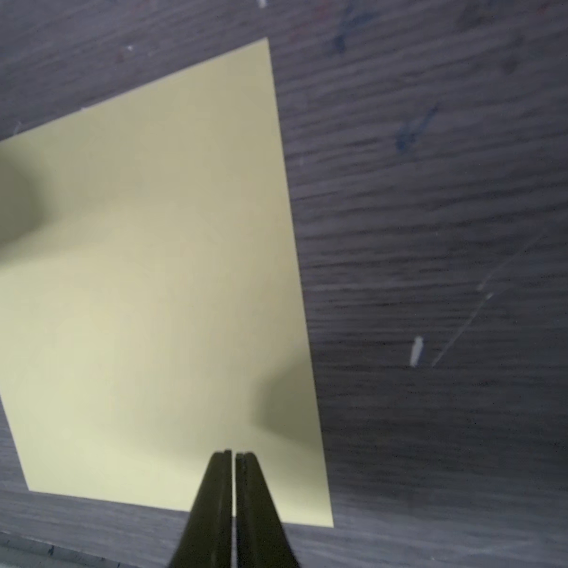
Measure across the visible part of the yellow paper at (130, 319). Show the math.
Real size ≈ 14.4 cm
Edges: (101, 103), (156, 506)
Size in the image = √((156 − 101)² + (506 − 103)²) = 407 px
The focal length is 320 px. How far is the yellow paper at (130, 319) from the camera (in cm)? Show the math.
Depth = focal length × real size / size in the image = 320 × 14.4 / 407 = 11.3 cm
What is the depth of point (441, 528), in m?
0.097
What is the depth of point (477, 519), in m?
0.094
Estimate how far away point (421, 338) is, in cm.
8.9
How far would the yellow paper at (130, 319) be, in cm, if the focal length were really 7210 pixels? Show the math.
Depth = focal length × real size / size in the image = 7210 × 14.4 / 407 = 255.1 cm
